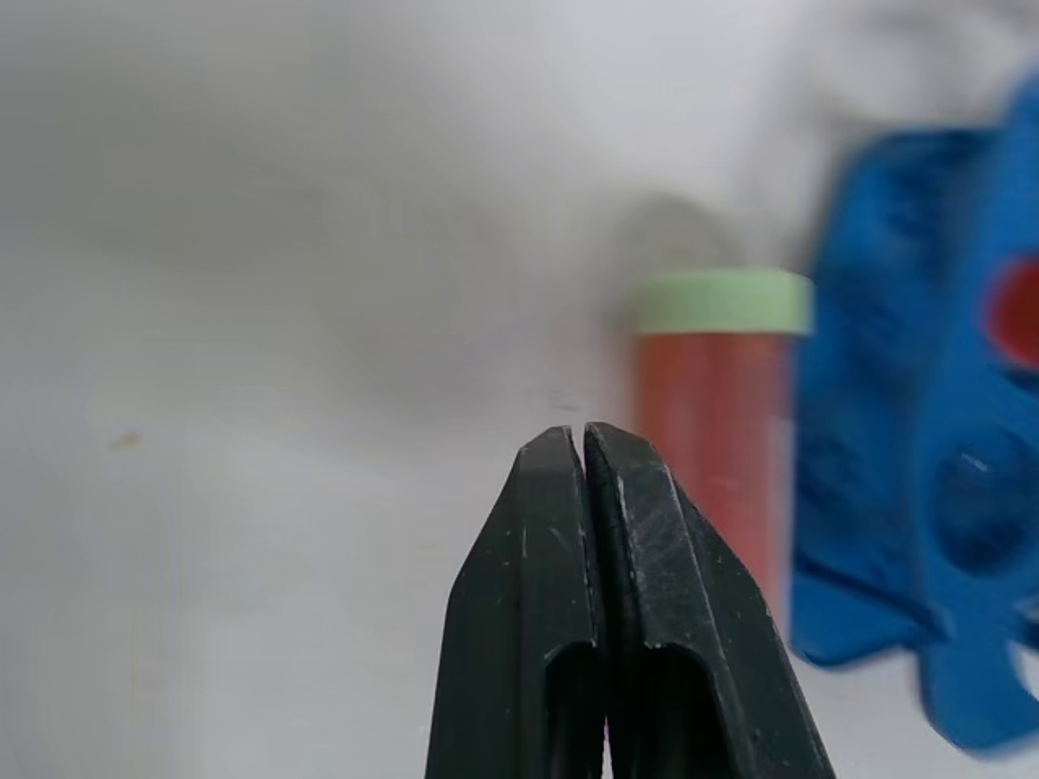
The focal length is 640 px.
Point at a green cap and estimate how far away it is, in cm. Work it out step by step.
Location: (734, 299)
Edge pixels: (724, 270), (724, 331)
Size in pixels = 331 − 270 = 61 px
Real size ≈ 1.2 cm
Distance = focal length × real size ÷ size in pixels = 640 × 1.2 ÷ 61 = 12.6 cm
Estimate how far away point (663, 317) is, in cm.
12.9
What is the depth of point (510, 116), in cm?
12.4
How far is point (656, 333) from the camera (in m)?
0.130
